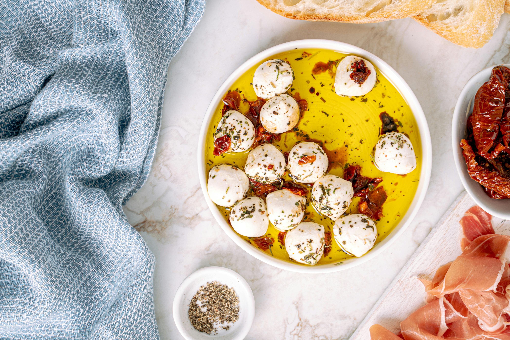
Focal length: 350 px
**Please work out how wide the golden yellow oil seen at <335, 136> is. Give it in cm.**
16.4 cm

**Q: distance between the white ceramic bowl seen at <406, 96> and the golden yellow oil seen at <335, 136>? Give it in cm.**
5.8 cm

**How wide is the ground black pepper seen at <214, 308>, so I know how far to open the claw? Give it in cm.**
4.0 cm

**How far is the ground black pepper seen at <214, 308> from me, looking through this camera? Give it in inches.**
11.3 in

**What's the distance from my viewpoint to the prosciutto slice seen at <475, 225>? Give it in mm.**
283 mm

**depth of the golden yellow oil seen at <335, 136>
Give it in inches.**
10.8 in

